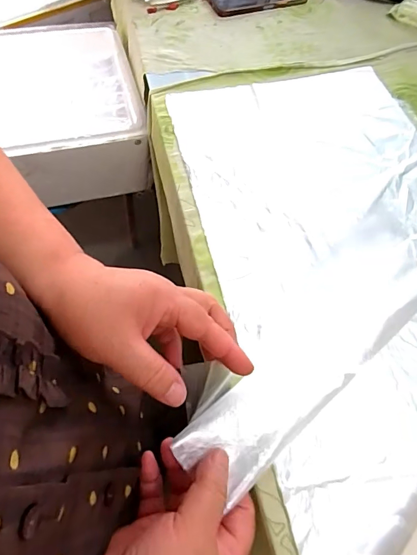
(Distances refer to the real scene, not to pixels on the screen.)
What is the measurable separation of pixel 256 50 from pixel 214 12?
12.7 cm

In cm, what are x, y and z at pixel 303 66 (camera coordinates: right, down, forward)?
(13.8, -31.1, 56.4)

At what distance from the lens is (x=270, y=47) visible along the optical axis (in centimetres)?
58.0

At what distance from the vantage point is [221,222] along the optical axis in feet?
1.408

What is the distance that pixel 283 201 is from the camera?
0.446 meters

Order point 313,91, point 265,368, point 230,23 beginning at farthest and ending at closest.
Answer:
point 230,23 > point 313,91 > point 265,368

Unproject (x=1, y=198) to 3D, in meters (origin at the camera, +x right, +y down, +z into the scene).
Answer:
(-0.152, -0.058, 0.275)

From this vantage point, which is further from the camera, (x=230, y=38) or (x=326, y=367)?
(x=230, y=38)

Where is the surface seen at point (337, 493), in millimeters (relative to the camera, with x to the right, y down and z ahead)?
(92, 154, 336)

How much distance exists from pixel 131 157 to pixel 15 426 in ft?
1.588

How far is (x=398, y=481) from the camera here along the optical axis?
1.133ft

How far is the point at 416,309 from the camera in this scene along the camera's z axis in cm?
39.2

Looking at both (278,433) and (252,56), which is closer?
(278,433)

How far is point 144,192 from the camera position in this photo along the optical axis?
0.709 m

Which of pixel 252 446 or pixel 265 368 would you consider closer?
pixel 252 446

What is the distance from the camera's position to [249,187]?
0.453 metres

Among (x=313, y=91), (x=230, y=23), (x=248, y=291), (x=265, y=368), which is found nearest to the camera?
(x=265, y=368)

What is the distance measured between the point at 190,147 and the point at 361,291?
24.6 cm

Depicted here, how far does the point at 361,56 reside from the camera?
22.67 inches

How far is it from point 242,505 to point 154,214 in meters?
0.522

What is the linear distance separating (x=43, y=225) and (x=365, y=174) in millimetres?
366

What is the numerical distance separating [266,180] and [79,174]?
31.2cm

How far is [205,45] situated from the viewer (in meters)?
0.567
